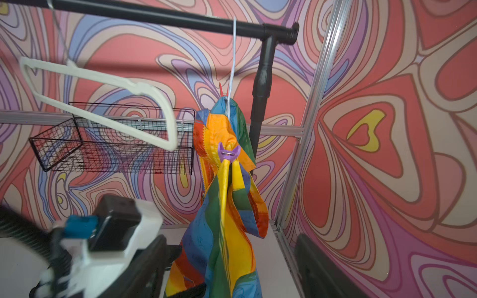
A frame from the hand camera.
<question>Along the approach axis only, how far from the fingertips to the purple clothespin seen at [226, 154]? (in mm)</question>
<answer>130</answer>
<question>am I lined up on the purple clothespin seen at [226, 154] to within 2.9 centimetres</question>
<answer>Yes</answer>
